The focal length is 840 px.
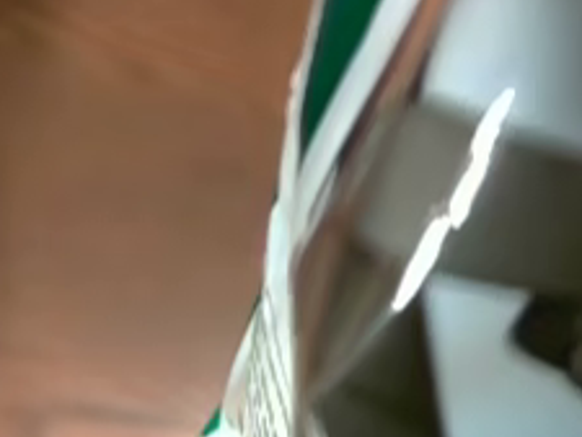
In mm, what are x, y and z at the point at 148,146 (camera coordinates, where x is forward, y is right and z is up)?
(541, -87, 46)

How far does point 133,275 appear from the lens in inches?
20.90

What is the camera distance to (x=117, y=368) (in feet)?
1.722

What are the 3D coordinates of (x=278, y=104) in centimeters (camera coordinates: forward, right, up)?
(52.2, -0.6, 7.1)

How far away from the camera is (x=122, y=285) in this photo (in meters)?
0.531

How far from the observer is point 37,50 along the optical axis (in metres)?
0.574

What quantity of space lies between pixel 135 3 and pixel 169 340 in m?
0.219

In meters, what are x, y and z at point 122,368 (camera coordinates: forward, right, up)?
(0.524, -0.098, -0.089)

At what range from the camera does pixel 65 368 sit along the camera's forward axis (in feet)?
1.752

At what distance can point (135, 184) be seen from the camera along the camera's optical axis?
0.540 metres

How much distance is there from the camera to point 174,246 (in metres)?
0.526

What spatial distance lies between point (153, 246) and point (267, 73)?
127 mm

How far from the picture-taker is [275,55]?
52.7 centimetres

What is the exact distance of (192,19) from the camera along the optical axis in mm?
547
